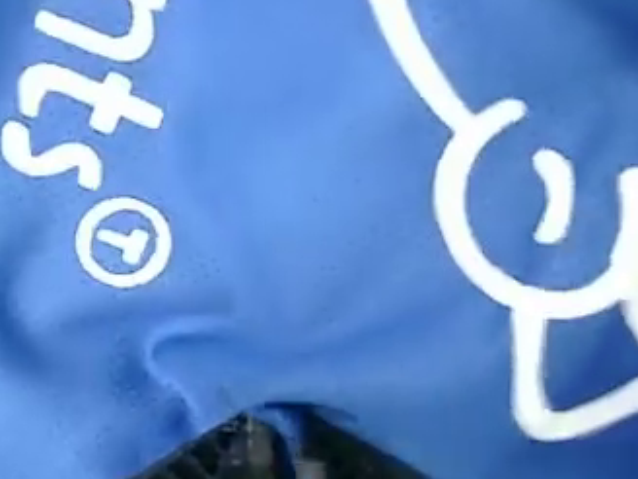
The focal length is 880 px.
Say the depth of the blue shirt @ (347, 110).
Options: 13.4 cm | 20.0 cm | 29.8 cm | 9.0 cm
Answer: 13.4 cm
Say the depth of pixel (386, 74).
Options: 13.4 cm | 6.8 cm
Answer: 13.4 cm
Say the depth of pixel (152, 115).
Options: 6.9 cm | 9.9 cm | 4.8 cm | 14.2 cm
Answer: 14.2 cm
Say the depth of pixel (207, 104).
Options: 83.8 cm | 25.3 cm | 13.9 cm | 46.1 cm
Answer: 13.9 cm
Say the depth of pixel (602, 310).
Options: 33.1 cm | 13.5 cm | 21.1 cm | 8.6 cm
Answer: 13.5 cm
